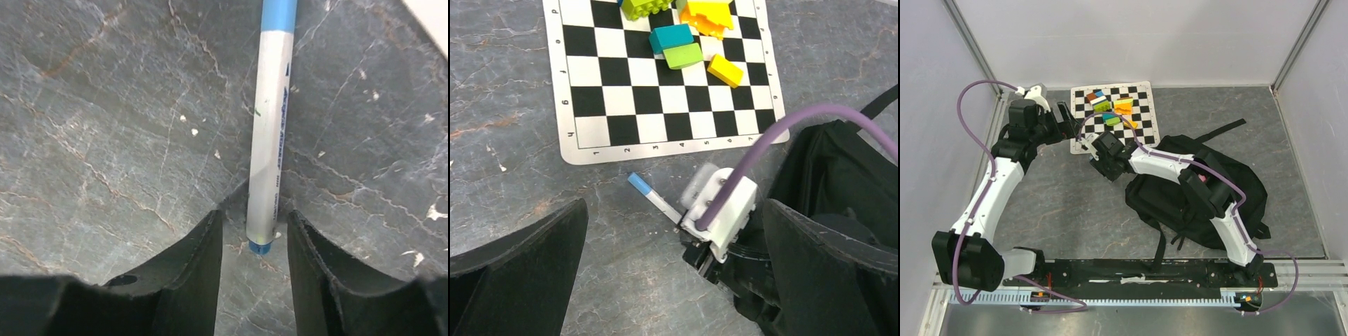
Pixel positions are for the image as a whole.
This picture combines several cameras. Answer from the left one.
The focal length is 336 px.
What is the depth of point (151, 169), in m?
0.145
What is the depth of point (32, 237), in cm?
15.3
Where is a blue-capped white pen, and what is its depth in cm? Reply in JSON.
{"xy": [270, 131], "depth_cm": 13.3}
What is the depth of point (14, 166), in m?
0.142
